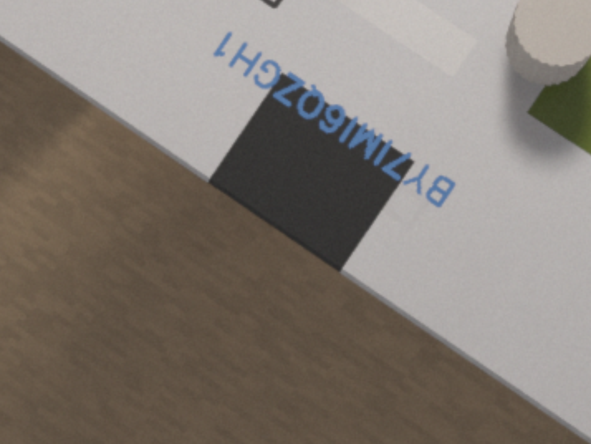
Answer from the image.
Question: Quick one: depth of point (202, 350) in cm? Answer in JSON.
Answer: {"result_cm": 125.7}

Question: For the log: distance between the cap at pixel (555, 30) and point (202, 350) in cm? Answer in JSON.
Answer: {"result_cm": 98.7}

Question: From the viewpoint of this shot, is the cap at pixel (555, 30) under 25 cm away? Answer in JSON.
Answer: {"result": false}

Question: Compute the depth of point (265, 72) in camera coordinates. Measure in cm. Answer in JSON.
Answer: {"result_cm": 37.3}

Question: Between point (202, 277) and point (547, 70), which is further from where the shot was taken? Answer in JSON.
Answer: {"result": "point (202, 277)"}

Question: point (136, 361) or point (179, 111) nearer to camera
Answer in JSON.
Answer: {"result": "point (179, 111)"}

Question: Next, the distance between point (136, 361) and point (179, 111). Measure in cm. Answer in JSON.
Answer: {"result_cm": 93.9}

Question: Give me the direct distance from point (202, 277) to point (416, 419). Measure in cm. Answer in JSON.
Answer: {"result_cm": 35.5}

